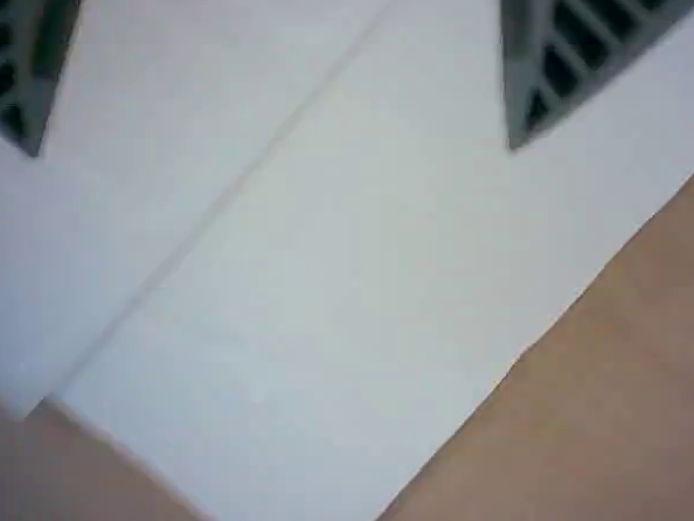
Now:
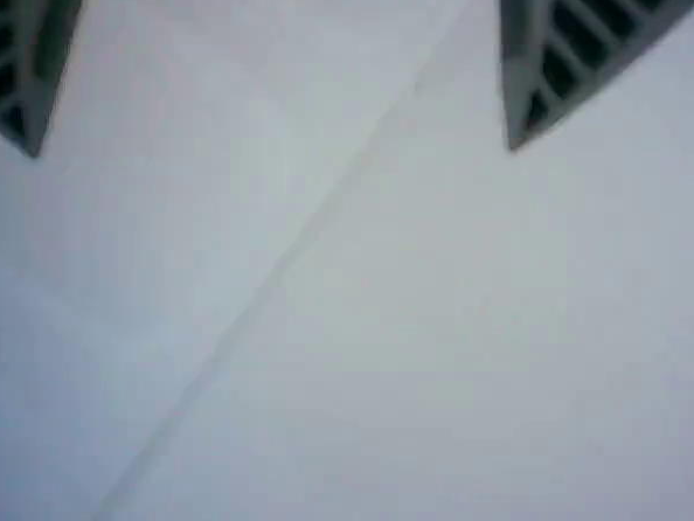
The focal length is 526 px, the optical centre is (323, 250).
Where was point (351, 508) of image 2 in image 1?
out of view
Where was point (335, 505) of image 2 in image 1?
out of view
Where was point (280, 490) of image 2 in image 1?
out of view
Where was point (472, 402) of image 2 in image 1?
out of view
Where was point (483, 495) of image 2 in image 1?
out of view
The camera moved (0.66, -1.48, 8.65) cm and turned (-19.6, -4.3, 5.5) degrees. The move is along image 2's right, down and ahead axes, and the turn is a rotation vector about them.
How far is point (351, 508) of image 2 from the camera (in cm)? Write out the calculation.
In image 1: out of view, so can't triangulate
Depth by eye ≈ 20.5 cm
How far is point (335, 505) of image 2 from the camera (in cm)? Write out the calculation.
In image 1: out of view, so can't triangulate
Depth by eye ≈ 20.5 cm
